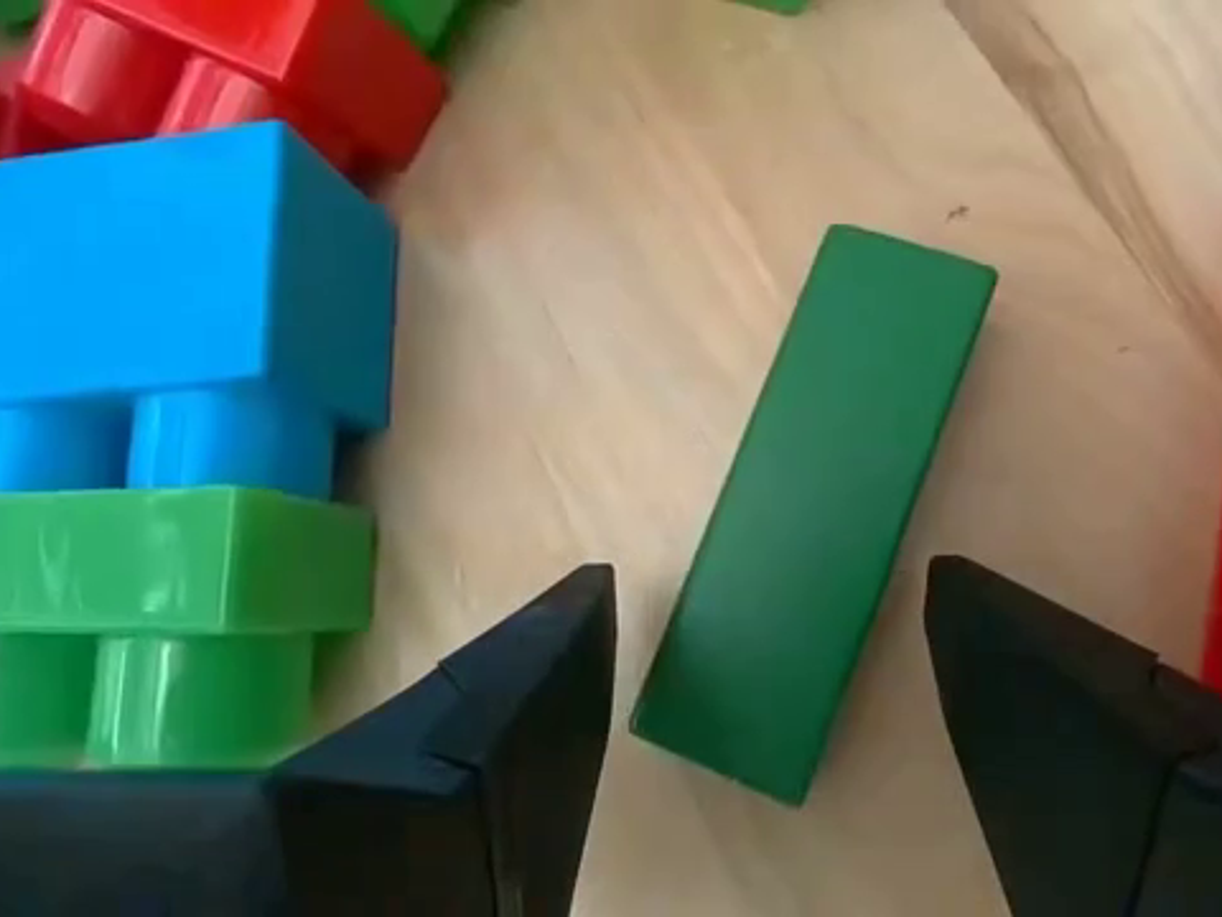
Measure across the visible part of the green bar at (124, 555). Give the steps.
Real size ≈ 1.8 cm
Opposite edges: (124, 490), (124, 630)
Size in the image = 630 − 490 = 140 px
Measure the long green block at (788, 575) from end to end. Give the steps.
Real size ≈ 7.3 cm
Opposite edges: (713, 771), (916, 248)
Size in the image = √((916 − 713)² + (771 − 248)²) = 561 px
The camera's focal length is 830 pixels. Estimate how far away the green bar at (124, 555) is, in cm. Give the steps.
Depth = focal length × real size ÷ size in the image = 830 × 1.8 ÷ 140 = 10.7 cm
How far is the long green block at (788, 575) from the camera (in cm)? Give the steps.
Depth = focal length × real size ÷ size in the image = 830 × 7.3 ÷ 561 = 10.8 cm
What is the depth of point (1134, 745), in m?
0.061
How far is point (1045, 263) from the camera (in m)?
0.125
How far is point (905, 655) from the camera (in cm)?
11.7
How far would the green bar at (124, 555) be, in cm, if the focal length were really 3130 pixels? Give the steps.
Depth = focal length × real size ÷ size in the image = 3130 × 1.8 ÷ 140 = 40.2 cm
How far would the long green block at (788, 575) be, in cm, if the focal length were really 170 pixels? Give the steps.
Depth = focal length × real size ÷ size in the image = 170 × 7.3 ÷ 561 = 2.2 cm
